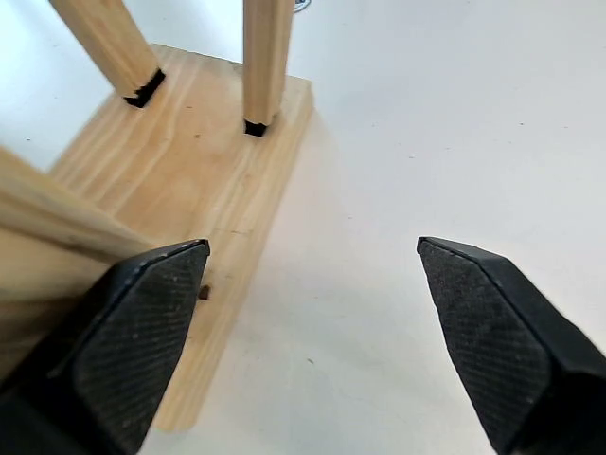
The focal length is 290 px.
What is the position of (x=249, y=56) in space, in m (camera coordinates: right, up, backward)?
(-0.033, 0.094, -0.152)

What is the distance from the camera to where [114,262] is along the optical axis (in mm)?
79

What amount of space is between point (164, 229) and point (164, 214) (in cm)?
1.0

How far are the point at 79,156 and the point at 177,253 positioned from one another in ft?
0.562

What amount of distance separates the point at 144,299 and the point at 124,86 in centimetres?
19.6

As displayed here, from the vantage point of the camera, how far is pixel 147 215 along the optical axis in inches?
6.72

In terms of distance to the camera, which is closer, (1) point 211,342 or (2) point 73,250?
(2) point 73,250

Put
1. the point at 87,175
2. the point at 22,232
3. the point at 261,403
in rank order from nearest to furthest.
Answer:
the point at 22,232
the point at 261,403
the point at 87,175

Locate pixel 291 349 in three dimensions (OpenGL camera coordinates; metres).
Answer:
(-0.010, -0.061, -0.152)

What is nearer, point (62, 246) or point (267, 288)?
point (62, 246)

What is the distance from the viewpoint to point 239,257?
0.160 m

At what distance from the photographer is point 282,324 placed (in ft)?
0.521

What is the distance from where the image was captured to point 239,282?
16.0cm

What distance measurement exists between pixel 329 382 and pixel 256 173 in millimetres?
126

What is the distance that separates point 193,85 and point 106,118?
65 mm

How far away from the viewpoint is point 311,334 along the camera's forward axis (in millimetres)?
153

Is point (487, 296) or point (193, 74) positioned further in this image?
point (193, 74)

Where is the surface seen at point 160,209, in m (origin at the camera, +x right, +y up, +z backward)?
(-0.090, 0.015, -0.172)

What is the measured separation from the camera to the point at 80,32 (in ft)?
0.532

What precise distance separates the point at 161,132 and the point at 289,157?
0.088 m

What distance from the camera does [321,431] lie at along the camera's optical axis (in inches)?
5.31

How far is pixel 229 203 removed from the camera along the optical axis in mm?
173

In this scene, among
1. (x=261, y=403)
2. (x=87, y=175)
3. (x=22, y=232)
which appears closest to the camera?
(x=22, y=232)
